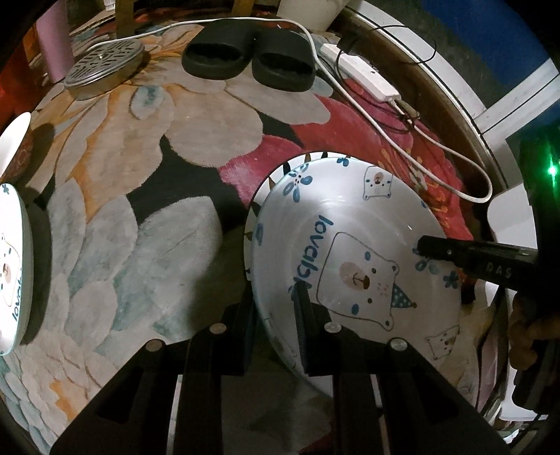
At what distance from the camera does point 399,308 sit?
0.494ft

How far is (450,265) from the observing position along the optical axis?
150mm

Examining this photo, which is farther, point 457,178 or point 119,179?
point 457,178

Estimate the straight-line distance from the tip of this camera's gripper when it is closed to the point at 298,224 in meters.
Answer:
0.05

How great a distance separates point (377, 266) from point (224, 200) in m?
0.14

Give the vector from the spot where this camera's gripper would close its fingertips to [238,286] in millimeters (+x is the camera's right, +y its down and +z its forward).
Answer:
(-33, 8, 38)

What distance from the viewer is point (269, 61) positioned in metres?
0.24

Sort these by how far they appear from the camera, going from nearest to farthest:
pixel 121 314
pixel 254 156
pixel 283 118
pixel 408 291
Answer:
1. pixel 121 314
2. pixel 408 291
3. pixel 254 156
4. pixel 283 118

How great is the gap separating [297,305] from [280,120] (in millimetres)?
217

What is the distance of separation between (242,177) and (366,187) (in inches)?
4.48

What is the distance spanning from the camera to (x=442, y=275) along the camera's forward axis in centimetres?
15.3

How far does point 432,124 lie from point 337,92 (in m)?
0.31

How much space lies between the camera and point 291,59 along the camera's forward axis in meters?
0.24

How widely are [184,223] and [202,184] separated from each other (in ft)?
0.13

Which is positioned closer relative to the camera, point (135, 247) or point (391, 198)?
point (135, 247)

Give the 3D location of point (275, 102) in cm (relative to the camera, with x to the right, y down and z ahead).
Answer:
(-0.5, -17.1, 24.4)

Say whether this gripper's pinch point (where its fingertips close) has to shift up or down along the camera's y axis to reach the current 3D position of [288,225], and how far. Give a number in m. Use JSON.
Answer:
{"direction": "up", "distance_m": 0.040}

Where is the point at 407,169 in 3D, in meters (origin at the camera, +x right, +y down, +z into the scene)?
(0.206, -0.103, 0.291)

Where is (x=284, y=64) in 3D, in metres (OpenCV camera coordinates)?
(0.007, -0.248, 0.246)

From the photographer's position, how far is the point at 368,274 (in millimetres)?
156

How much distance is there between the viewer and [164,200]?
169 mm

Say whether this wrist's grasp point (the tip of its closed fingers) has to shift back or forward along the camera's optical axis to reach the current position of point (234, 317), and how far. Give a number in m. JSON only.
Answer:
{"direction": "back", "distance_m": 0.046}

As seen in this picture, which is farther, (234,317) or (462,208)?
(462,208)

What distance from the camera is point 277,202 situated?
13.0cm

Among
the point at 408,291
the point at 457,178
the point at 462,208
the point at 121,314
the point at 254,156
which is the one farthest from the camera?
the point at 457,178

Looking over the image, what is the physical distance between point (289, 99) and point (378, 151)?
0.15 m

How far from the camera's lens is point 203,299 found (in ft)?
0.52
